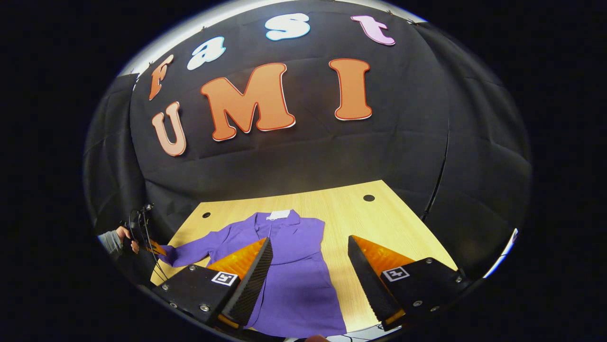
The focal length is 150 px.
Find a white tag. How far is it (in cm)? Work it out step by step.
Location: (279, 214)
Edge pixels: (267, 216), (290, 212)
Apparent size = sqrt((290 - 267)^2 + (216 - 212)^2) = 23 px
True size: about 9.8 cm
Depth = focal length * true size / apparent size = 150 * 9.8 / 23 = 63.9 cm
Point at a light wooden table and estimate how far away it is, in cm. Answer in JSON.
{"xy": [379, 223], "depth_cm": 48.5}
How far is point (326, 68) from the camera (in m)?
0.408
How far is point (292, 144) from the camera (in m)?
0.597
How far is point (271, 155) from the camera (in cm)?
62.2
